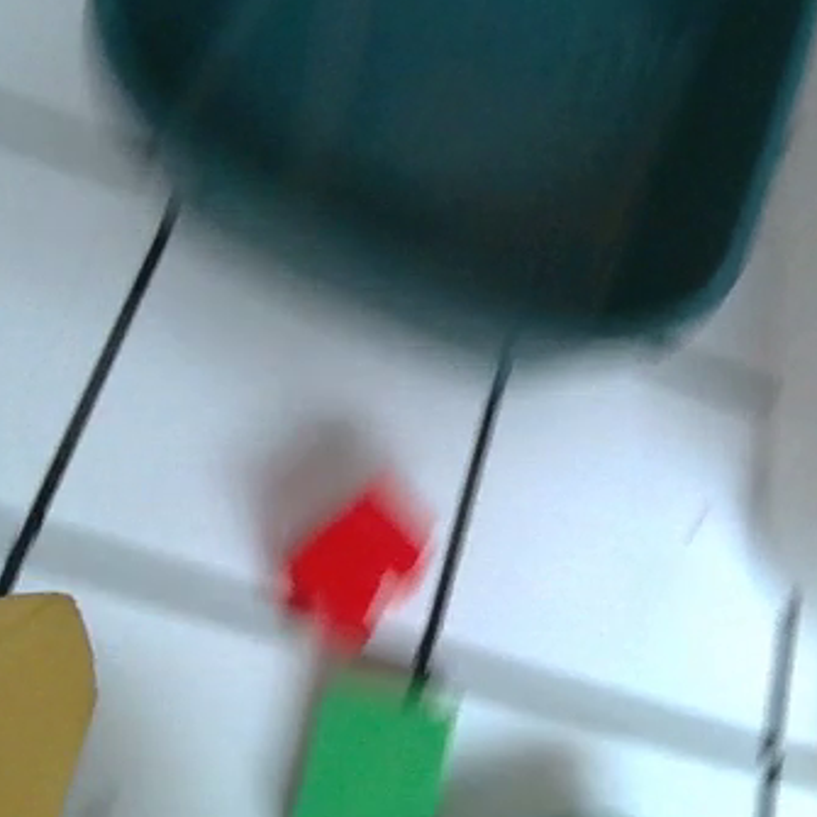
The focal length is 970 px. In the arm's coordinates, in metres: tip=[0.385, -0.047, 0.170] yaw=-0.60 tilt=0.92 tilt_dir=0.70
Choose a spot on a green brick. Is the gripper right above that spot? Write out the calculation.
Green brick: at (374, 764)
Where the gripper would land: (299, 687)
Gap right in the picture ≈ 0.016 m
Gap up in the picture ≈ -0.017 m
Picture right, in the arm's axes = (cos(yaw), sin(yaw)) = (cos(-0.60), sin(-0.60)) = (0.825, -0.565)
Picture up, in the arm's axes = (-sin(yaw), cos(yaw)) = (0.565, 0.825)
Move = gap right · picture right + gap up · picture up = 0.016 · (0.825, -0.565) + (-0.017) · (0.565, 0.825) = (0.004, -0.023) m
New position = tip + move = (0.385, -0.047) + (0.004, -0.023) = (0.389, -0.070) m
Distance to move = √(0.004² + (-0.023)²) = 0.023 m
Lined up (within 0.02 m)? 0.023 ≥ 0.02, so no
